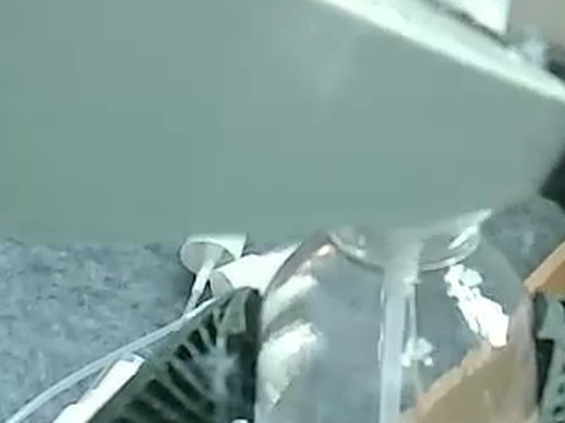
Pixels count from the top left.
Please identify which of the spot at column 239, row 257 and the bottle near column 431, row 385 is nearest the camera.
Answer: The bottle near column 431, row 385
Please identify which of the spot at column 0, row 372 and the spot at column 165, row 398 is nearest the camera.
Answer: The spot at column 165, row 398
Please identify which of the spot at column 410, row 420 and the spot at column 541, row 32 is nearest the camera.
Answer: The spot at column 410, row 420
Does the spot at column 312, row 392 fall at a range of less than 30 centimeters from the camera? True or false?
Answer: True
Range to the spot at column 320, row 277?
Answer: About 11.4 centimeters
